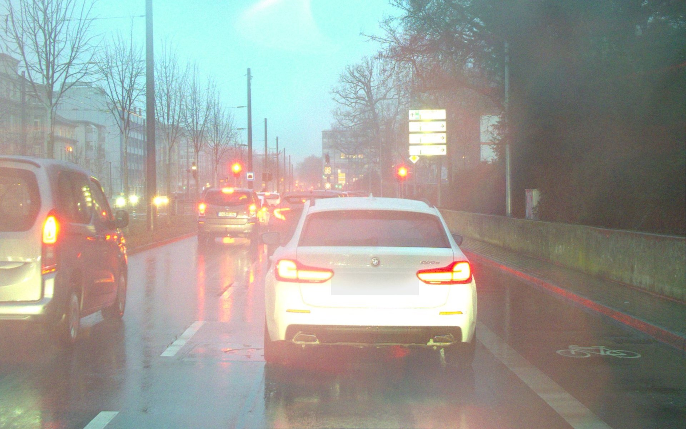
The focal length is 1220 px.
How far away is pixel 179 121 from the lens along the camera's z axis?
155ft

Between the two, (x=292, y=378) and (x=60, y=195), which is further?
(x=60, y=195)

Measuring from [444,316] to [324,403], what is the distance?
1173 millimetres

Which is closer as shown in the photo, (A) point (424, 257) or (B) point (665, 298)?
(A) point (424, 257)

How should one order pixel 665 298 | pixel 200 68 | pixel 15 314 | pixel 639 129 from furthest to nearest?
pixel 200 68 → pixel 639 129 → pixel 665 298 → pixel 15 314

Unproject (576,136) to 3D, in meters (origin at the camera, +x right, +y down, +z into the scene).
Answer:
(5.53, -1.72, 28.73)

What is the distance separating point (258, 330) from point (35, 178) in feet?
7.99

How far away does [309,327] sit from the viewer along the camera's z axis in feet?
32.0

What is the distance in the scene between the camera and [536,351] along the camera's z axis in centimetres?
978

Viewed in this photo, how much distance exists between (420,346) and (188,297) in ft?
6.80

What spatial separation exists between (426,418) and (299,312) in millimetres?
1305

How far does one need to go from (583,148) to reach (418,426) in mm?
20096

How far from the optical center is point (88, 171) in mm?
10613

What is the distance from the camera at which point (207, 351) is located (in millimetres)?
9827

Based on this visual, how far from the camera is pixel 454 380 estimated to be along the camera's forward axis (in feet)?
32.0

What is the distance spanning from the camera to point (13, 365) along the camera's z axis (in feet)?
33.7

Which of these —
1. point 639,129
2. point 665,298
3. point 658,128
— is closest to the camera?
point 665,298

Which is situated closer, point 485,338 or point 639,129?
point 485,338

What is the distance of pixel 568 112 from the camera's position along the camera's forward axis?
96.2 ft

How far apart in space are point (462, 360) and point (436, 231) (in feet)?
3.41

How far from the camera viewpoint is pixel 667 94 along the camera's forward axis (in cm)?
2028

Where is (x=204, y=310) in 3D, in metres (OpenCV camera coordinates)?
(-1.18, 0.86, 10.62)

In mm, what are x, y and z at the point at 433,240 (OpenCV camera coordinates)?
(745, 243, 9803)
